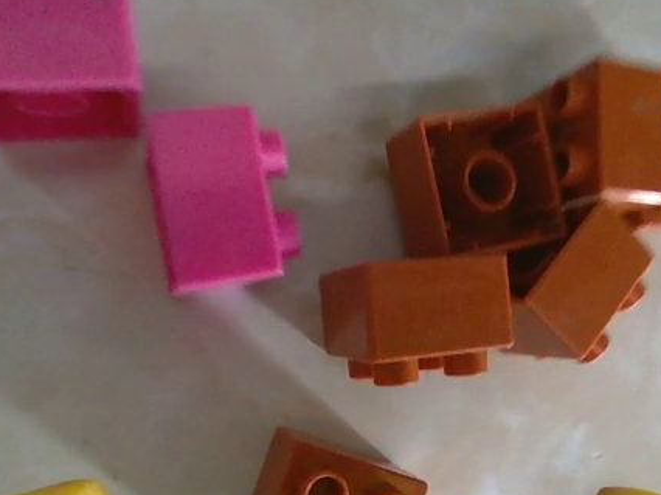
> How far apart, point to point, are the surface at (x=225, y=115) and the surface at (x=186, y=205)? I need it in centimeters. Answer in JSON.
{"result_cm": 1.8}
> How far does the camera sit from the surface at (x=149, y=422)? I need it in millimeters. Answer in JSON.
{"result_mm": 131}
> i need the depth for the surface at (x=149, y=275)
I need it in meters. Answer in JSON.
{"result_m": 0.135}
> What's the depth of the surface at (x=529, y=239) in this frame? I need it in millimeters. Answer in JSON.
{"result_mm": 135}
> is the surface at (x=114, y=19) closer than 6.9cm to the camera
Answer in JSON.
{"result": false}
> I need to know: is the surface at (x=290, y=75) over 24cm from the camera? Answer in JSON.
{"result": false}
